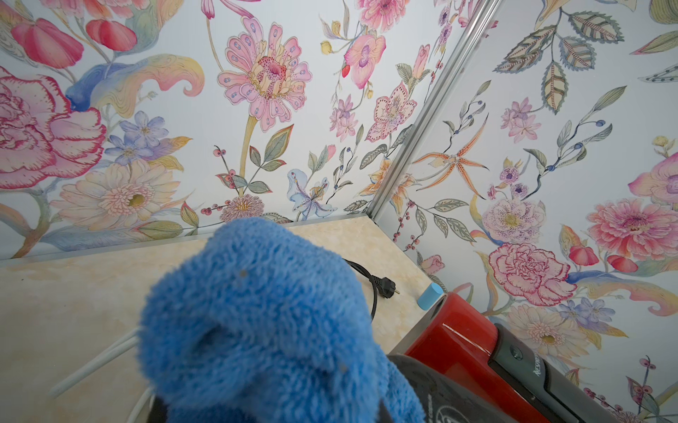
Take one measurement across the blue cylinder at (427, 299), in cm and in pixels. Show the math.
Real size ≈ 6.4 cm
Edges: (421, 307), (439, 285)
Apparent size = √((439 − 421)² + (307 − 285)²) = 28 px
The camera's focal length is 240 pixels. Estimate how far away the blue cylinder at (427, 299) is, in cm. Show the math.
Depth = focal length × real size / apparent size = 240 × 6.4 / 28 = 54.9 cm
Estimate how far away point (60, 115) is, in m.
0.262
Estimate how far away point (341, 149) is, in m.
0.579
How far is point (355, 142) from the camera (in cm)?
59.8
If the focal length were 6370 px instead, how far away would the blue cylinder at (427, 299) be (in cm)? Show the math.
Depth = focal length × real size / apparent size = 6370 × 6.4 / 28 = 1456.0 cm
